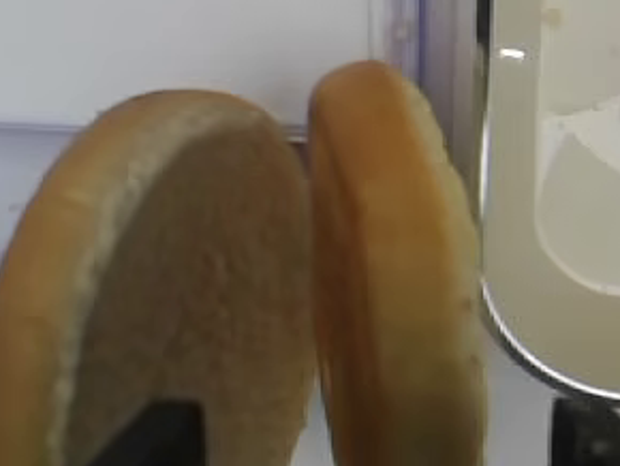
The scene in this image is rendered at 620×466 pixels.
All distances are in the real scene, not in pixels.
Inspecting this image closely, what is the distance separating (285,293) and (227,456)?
3.3cm

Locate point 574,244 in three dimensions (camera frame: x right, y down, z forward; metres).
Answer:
(0.053, 0.002, 0.206)

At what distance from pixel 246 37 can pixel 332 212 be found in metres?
0.06

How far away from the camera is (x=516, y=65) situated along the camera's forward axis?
19.3 centimetres

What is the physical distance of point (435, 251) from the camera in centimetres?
13.4

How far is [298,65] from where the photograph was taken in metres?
0.21

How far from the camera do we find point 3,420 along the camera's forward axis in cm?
13.6

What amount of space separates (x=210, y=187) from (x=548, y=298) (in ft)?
0.25

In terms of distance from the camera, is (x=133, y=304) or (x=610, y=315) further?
(x=610, y=315)

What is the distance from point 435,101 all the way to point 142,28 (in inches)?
2.36

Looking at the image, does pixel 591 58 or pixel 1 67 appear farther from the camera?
pixel 1 67

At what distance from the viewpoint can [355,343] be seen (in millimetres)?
143

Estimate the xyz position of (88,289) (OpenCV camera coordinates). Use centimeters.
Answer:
(-2.9, 0.7, 13.9)

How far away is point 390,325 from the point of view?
0.13 metres

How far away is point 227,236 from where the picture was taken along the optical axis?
0.575 ft

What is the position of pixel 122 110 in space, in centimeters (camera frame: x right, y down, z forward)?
(-2.8, -1.8, 15.7)

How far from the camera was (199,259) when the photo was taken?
0.547 feet

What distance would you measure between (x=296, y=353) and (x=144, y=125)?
6.6 cm

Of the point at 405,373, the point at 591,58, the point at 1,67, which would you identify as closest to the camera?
the point at 405,373

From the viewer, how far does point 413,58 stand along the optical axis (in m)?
0.20

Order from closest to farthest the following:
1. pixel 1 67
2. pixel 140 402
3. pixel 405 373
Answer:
pixel 405 373, pixel 140 402, pixel 1 67

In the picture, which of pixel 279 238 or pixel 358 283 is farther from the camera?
pixel 279 238
